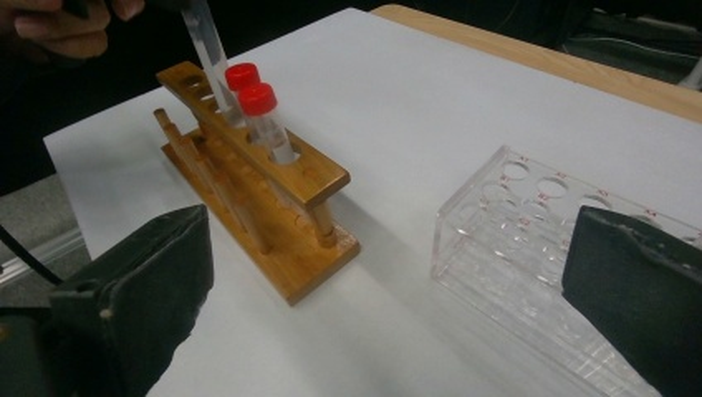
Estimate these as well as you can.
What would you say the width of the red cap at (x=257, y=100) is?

about 2.0 centimeters

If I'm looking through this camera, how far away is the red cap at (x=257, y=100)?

about 20.2 centimeters

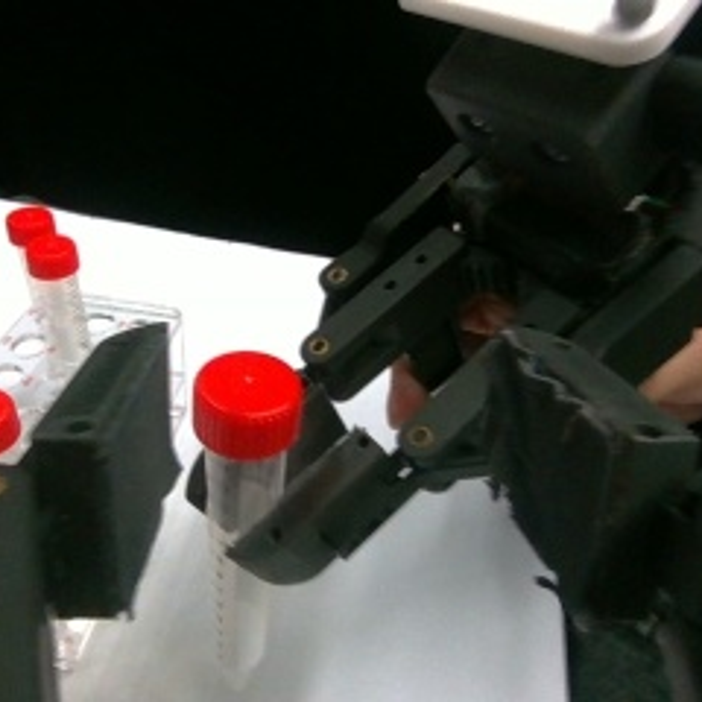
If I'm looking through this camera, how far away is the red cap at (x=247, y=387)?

about 12.3 centimeters

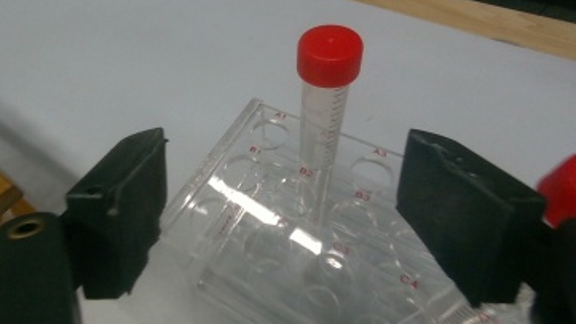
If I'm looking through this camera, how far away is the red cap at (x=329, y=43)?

about 11.0 centimeters

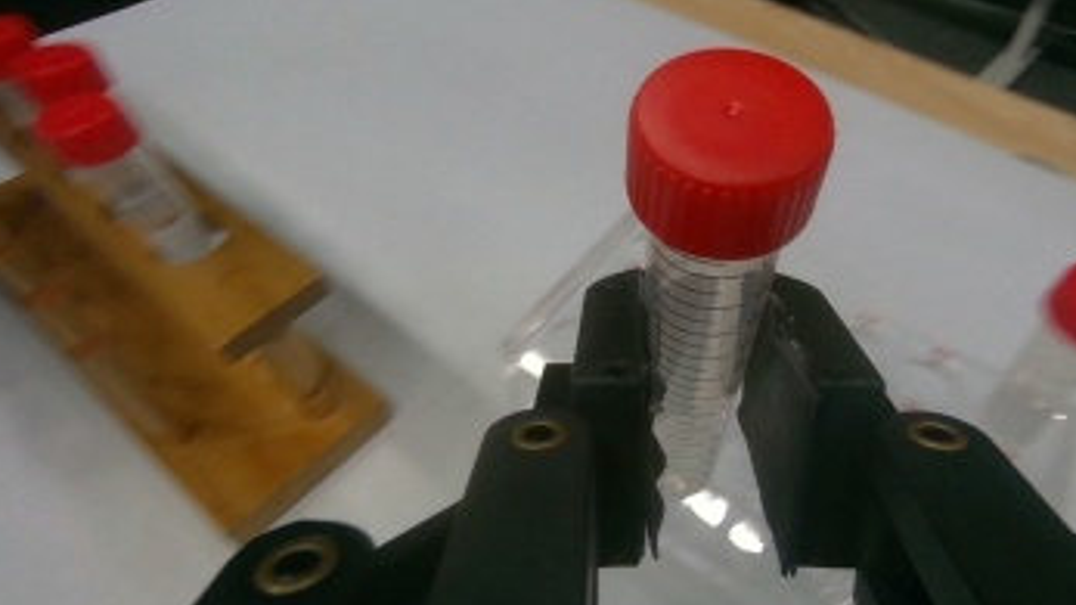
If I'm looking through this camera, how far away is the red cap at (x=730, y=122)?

about 6.4 centimeters

